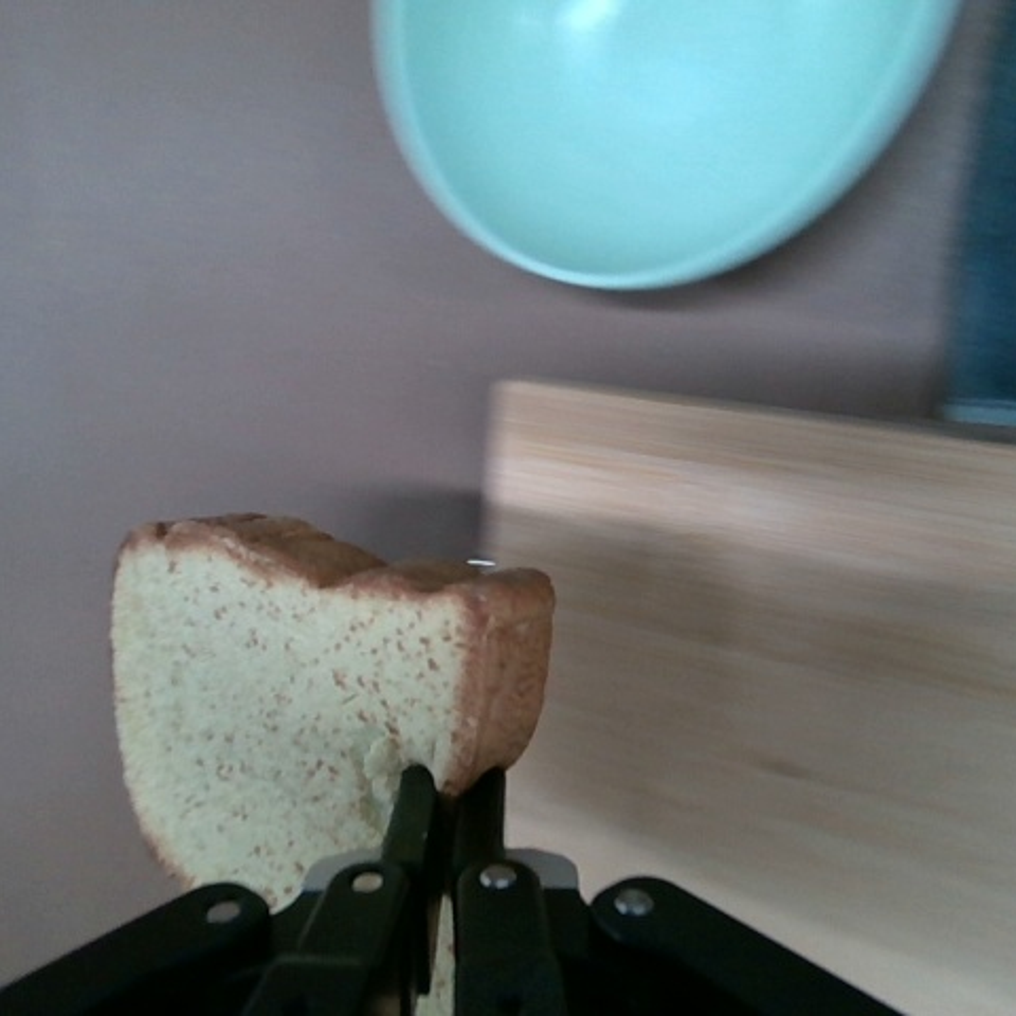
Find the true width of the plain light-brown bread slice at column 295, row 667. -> 0.073m
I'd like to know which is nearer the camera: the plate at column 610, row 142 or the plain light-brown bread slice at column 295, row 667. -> the plain light-brown bread slice
